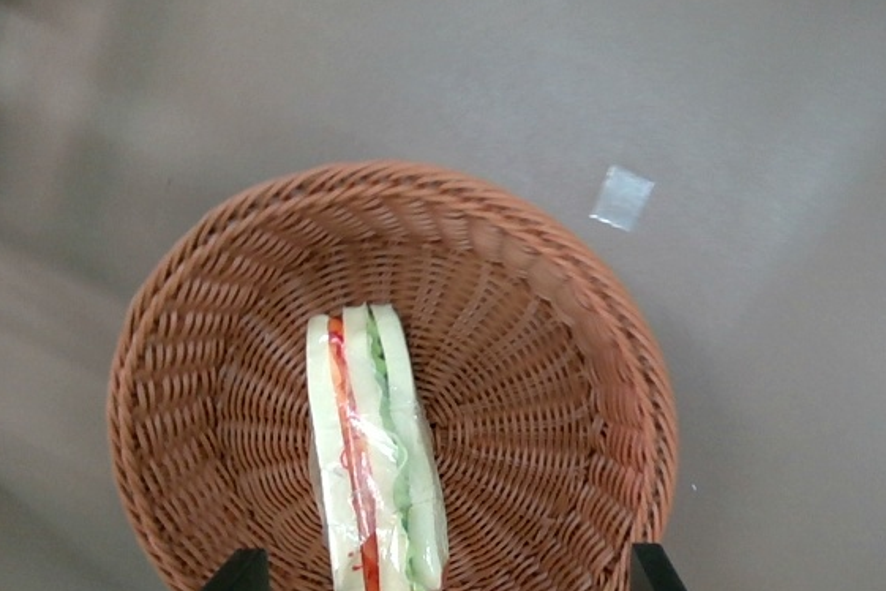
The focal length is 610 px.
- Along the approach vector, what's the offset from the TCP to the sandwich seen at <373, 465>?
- 4 in
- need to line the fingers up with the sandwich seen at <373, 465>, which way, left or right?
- Left
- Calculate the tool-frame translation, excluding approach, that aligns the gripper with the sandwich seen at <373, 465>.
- Left by 2 in, then down by 1 in
